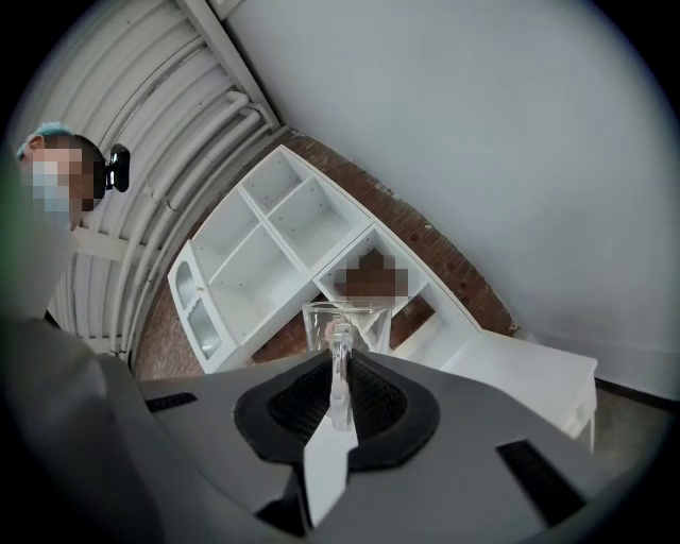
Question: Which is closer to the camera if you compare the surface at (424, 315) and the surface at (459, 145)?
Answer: surface at (459, 145)

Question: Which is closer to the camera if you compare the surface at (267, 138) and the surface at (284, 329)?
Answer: surface at (284, 329)

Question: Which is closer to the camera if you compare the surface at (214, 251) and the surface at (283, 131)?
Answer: surface at (214, 251)

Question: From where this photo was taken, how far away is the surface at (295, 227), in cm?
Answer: 78.7

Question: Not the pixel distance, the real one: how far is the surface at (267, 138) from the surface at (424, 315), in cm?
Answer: 188.3

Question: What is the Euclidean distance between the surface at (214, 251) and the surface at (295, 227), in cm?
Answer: 56.7

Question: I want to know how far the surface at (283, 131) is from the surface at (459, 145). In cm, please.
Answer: 149.8

